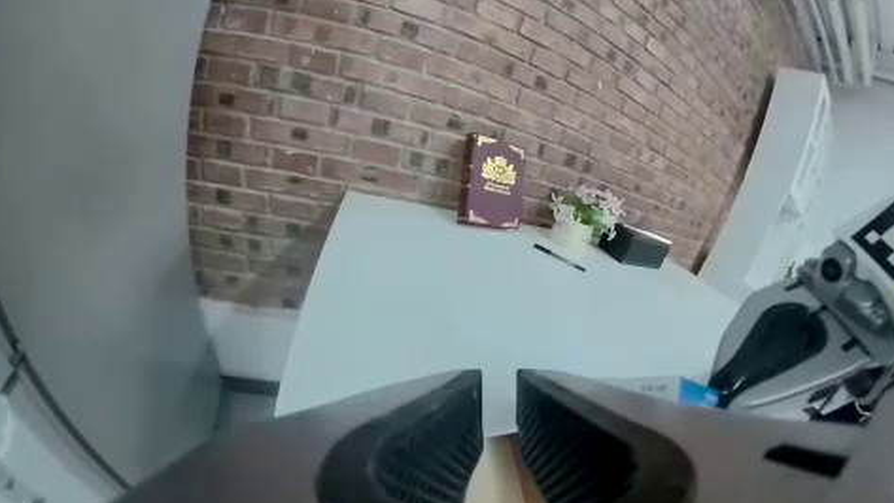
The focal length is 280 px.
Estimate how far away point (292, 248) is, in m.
0.65
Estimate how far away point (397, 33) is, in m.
0.55
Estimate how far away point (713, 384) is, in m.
0.14
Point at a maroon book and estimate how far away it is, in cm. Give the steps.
Location: (494, 173)
Edges: (488, 225), (498, 140)
Size in pixels = sqrt((498 - 488)**2 + (225 - 140)**2) = 86 px
Actual size ~ 21.2 cm
Distance = focal length * actual size / size in pixels = 280 * 21.2 / 86 = 69.0 cm
